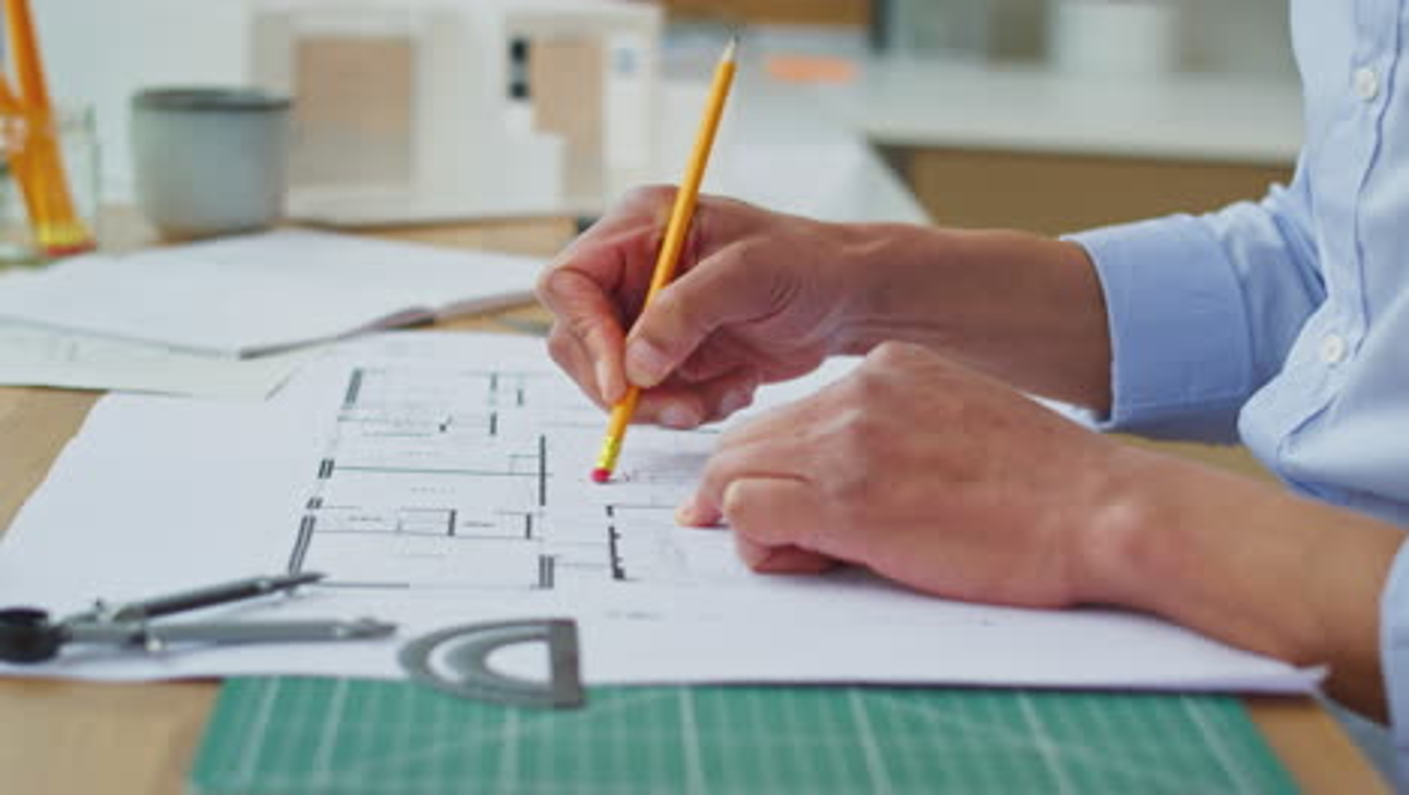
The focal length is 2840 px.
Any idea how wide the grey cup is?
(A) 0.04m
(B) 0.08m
(B)

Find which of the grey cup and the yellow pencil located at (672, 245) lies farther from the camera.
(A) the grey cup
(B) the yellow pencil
(A)

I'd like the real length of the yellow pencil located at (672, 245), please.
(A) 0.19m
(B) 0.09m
(A)

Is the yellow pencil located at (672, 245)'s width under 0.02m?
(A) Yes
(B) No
(A)

